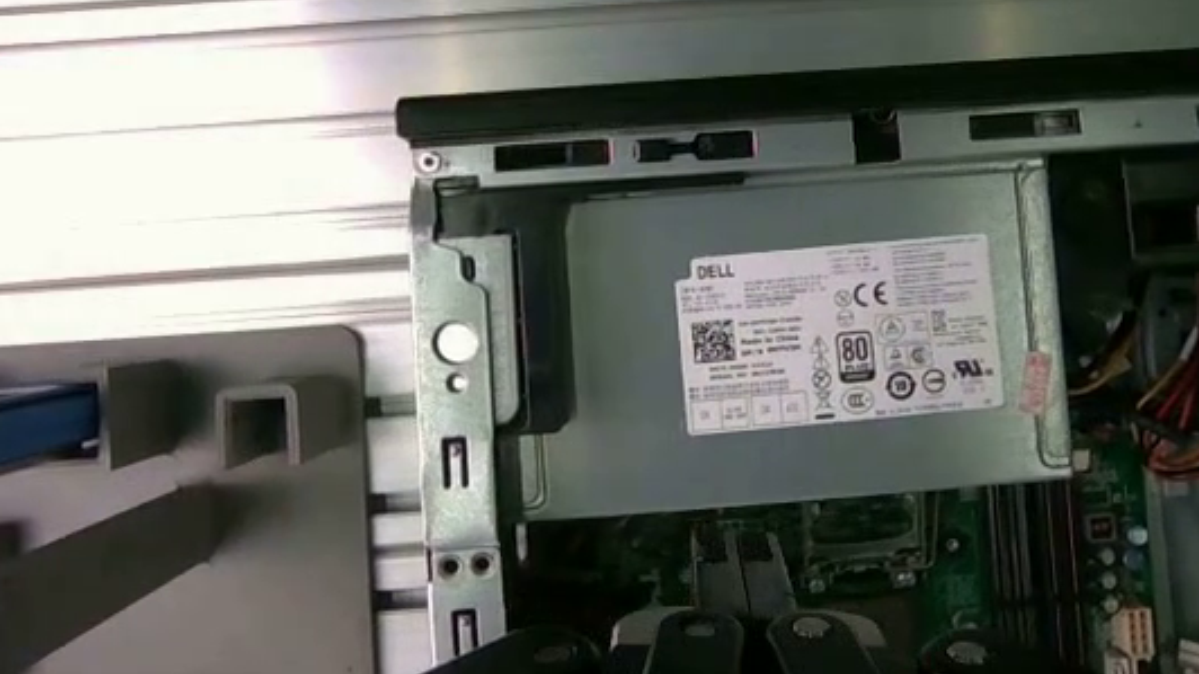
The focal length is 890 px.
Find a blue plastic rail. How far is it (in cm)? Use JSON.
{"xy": [21, 427], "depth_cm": 28.7}
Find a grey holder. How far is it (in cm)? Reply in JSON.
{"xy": [203, 575], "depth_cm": 35.5}
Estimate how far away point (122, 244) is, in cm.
36.8
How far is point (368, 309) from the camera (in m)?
0.368
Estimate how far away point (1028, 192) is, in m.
0.218
